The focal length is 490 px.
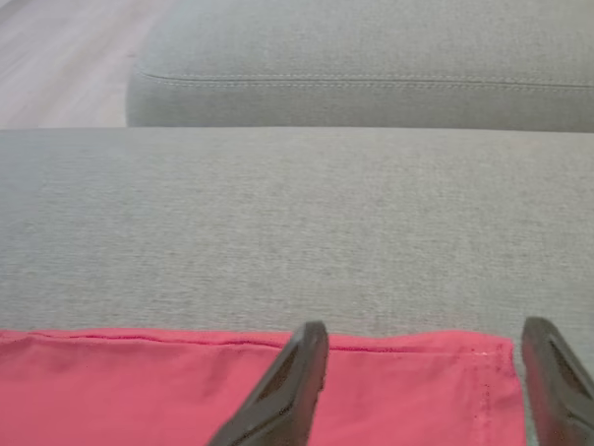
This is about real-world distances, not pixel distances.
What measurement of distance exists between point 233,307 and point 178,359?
30 mm

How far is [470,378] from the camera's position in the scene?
0.159 m

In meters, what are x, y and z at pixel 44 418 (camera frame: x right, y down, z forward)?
(-0.087, 0.069, 0.185)

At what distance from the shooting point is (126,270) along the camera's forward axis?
238 mm

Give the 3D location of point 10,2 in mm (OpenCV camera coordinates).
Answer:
(-857, -664, 1805)

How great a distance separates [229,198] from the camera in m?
0.273

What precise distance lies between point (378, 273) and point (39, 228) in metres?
0.171

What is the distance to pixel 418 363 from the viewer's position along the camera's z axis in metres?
0.168

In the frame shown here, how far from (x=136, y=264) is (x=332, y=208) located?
0.094 m

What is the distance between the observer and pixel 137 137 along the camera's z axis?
354 millimetres

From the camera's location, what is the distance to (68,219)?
0.909ft

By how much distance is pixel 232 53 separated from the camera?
19.39 inches

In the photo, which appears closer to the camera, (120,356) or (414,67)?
(120,356)

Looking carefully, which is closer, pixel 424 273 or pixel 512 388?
pixel 512 388

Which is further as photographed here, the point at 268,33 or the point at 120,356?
the point at 268,33

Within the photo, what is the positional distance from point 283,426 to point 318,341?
2.3 cm

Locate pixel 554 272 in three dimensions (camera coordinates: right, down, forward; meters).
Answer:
(0.113, 0.020, 0.197)

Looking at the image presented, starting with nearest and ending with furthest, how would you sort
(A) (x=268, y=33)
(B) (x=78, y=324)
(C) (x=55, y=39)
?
(B) (x=78, y=324), (A) (x=268, y=33), (C) (x=55, y=39)

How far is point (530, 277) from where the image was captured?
7.77 inches

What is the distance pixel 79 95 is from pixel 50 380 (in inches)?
46.73

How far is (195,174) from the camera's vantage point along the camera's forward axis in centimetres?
30.0

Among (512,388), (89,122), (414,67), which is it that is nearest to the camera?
(512,388)

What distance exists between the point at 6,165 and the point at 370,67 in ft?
0.922
